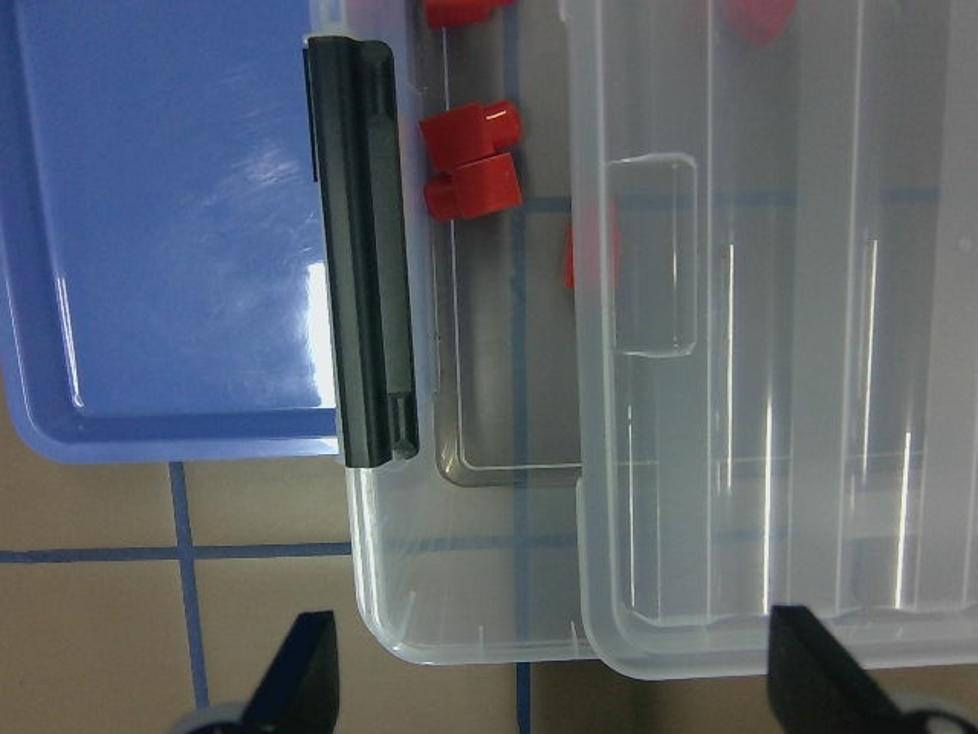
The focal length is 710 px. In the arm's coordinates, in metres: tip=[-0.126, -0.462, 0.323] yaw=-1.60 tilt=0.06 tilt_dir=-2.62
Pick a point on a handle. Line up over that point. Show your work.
Handle: pixel (347, 72)
Going straight down, the gripper lands at: (500, 377)
Offset right in the picture ≈ -0.063 m
Offset up in the picture ≈ 0.155 m
Picture right, in the arm's axes = (cos(yaw), sin(yaw)) = (cos(-1.60), sin(-1.60)) = (-0.029, -1.000)
Picture up, in the arm's axes = (-sin(yaw), cos(yaw)) = (1.000, -0.029)
Move = offset right × picture right + offset up × picture up = -0.063 × (-0.029, -1.000) + 0.155 × (1.000, -0.029) = (0.157, 0.059) m
New position = tip + move = (-0.126, -0.462) + (0.157, 0.059) = (0.031, -0.403) m
Length of the move = √(0.157² + 0.059²) = 0.168 m
Lined up already (within 0.02 m)? 0.168 ≥ 0.02, so no
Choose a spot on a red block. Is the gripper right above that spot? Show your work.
Red block: pixel (483, 187)
Going straight down, the gripper lands at: (500, 377)
Offset right in the picture ≈ -0.009 m
Offset up in the picture ≈ 0.123 m
Picture right, in the arm's axes = (cos(yaw), sin(yaw)) = (cos(-1.60), sin(-1.60)) = (-0.029, -1.000)
Picture up, in the arm's axes = (-sin(yaw), cos(yaw)) = (1.000, -0.029)
Move = offset right × picture right + offset up × picture up = -0.009 × (-0.029, -1.000) + 0.123 × (1.000, -0.029) = (0.123, 0.005) m
New position = tip + move = (-0.126, -0.462) + (0.123, 0.005) = (-0.003, -0.457) m
Length of the move = √(0.123² + 0.005²) = 0.123 m
Lined up (within 0.02 m)? 0.123 ≥ 0.02, so no
